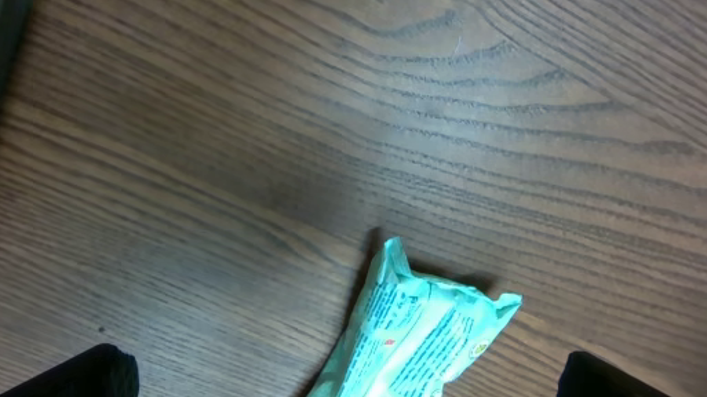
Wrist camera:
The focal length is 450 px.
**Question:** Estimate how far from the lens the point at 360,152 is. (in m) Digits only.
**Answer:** 0.220

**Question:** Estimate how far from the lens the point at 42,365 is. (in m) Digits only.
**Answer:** 0.231

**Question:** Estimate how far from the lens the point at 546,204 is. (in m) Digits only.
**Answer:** 0.237

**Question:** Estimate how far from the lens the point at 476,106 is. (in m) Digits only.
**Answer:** 0.221

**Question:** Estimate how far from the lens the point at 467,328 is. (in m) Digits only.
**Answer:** 0.213

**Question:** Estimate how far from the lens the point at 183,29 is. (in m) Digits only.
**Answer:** 0.200

